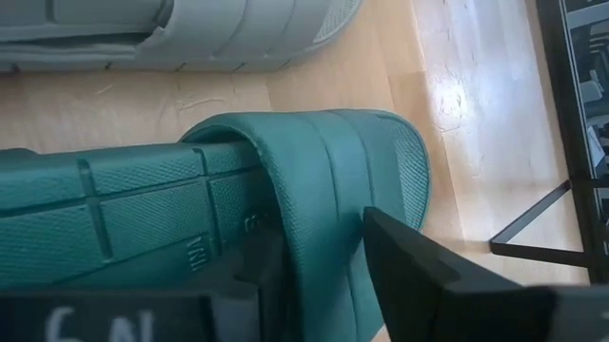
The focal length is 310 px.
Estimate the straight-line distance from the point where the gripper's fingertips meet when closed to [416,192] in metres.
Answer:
0.042

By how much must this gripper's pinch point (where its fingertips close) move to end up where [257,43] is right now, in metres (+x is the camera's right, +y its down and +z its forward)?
(-0.029, -0.069, 0.011)

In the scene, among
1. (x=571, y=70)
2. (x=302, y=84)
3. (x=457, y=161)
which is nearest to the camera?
(x=302, y=84)

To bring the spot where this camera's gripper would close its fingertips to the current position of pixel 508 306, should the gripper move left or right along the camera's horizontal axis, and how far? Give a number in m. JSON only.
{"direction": "right", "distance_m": 0.017}

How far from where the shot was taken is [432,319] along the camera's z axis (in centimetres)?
6.2

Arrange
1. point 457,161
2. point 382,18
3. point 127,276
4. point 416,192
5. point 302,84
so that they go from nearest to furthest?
point 127,276 < point 416,192 < point 302,84 < point 382,18 < point 457,161

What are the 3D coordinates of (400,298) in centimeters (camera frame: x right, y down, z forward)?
(2.4, 3.1, 7.7)

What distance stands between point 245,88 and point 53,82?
6.9 centimetres

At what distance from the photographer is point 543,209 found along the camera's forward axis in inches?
13.18

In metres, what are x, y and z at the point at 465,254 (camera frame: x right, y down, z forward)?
(0.126, 0.063, 0.242)

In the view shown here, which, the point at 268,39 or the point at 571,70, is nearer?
the point at 268,39

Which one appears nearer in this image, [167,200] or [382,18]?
[167,200]

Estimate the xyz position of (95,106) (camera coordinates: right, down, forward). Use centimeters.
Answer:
(-7.4, -2.3, 10.8)

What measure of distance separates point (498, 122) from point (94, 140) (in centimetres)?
31.1

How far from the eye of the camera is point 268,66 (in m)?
0.143

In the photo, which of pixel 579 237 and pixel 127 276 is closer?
pixel 127 276

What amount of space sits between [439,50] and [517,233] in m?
0.192

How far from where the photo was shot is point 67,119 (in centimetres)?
10.3

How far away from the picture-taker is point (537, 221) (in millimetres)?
323

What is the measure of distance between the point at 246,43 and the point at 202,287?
0.092 meters

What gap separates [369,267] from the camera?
0.100 m

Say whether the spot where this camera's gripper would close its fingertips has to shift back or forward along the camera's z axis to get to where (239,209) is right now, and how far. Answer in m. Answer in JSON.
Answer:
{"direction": "back", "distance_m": 0.020}

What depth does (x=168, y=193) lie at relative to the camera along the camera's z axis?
0.243 feet

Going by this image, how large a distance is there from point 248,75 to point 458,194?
0.185 m

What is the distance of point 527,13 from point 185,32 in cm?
38.7

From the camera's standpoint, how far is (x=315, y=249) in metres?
0.088

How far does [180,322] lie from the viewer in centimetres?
3.5
